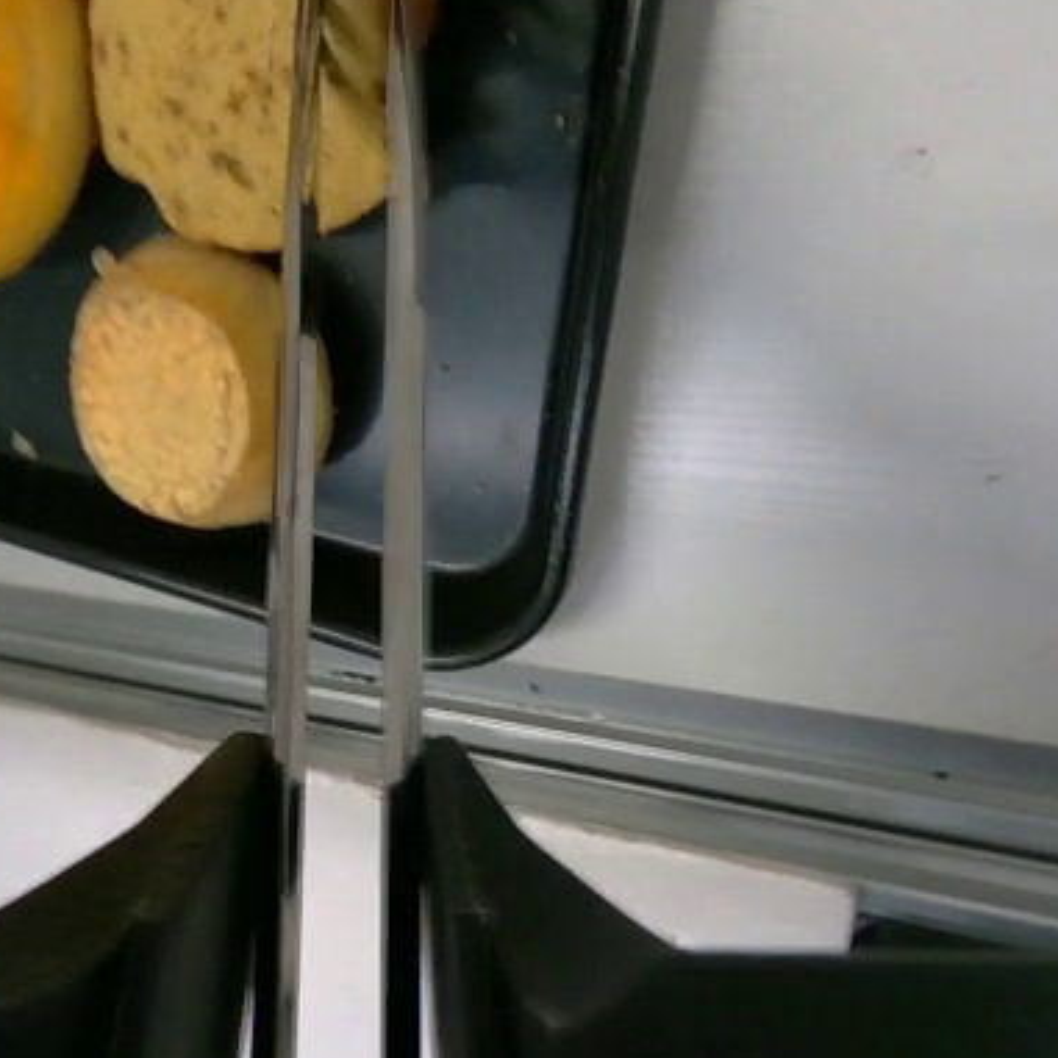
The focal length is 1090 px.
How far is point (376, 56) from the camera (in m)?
0.194
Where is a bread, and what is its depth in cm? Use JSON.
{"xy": [179, 323], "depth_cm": 22.8}
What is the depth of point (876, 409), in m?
0.210
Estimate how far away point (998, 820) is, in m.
0.250
